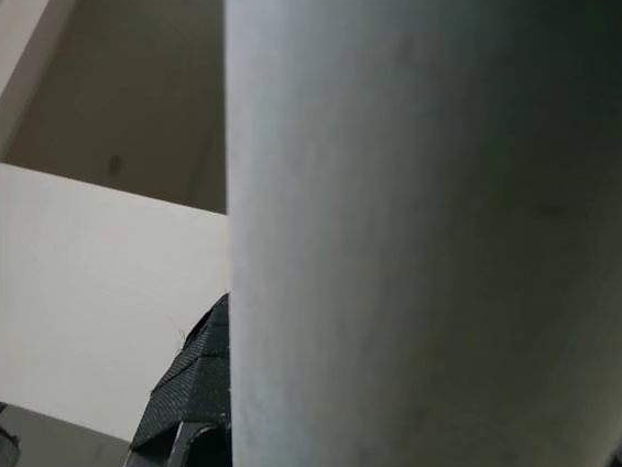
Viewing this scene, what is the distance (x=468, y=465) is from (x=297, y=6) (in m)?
0.081

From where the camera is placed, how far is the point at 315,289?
0.218 feet

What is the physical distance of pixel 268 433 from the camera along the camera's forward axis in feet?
0.218

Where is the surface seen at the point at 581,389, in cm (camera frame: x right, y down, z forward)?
(4.3, 2.5, 7.1)

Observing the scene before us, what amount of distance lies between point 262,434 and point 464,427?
0.033 metres

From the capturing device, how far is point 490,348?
0.065 metres

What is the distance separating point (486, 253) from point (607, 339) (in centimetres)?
2.4

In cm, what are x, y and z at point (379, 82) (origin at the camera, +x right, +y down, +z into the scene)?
(1.0, -2.3, 6.9)

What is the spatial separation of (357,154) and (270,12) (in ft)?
0.091

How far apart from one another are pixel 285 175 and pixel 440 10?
35 mm

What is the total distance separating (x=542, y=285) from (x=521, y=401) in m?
0.019

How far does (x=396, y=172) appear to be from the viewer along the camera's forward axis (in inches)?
2.74

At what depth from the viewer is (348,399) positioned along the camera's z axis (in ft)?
0.242

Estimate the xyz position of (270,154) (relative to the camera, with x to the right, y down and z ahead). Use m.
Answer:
(-0.007, -0.014, 0.078)

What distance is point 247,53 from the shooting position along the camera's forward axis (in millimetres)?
80

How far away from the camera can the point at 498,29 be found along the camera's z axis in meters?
0.065

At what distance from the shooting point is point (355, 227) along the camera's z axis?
0.071 meters

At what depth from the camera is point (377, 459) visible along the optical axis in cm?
7.6
